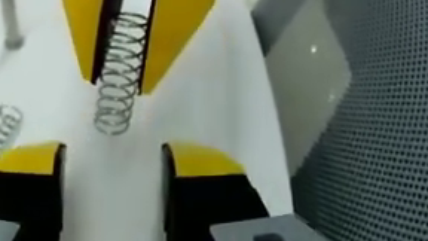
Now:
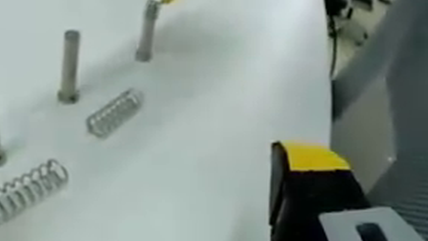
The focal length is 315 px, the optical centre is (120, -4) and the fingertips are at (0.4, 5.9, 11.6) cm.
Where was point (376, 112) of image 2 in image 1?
[318, 35]
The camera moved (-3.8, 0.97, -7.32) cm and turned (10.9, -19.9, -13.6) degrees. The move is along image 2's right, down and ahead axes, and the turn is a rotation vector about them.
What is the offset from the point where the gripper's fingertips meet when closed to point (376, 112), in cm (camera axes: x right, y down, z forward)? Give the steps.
Match in image 1: (318, 35)
Lens distortion: too large to triangulate
Estimated depth ≈ 21.3 cm
Right of the camera ≈ 24.7 cm
Down from the camera ≈ 11.1 cm
Offset = (right, down, depth) − fingertips = (24.7, 11.1, 21.3) − (0.4, 5.9, 11.6) = (24.3, 5.2, 9.7) cm
Between the fingers? no
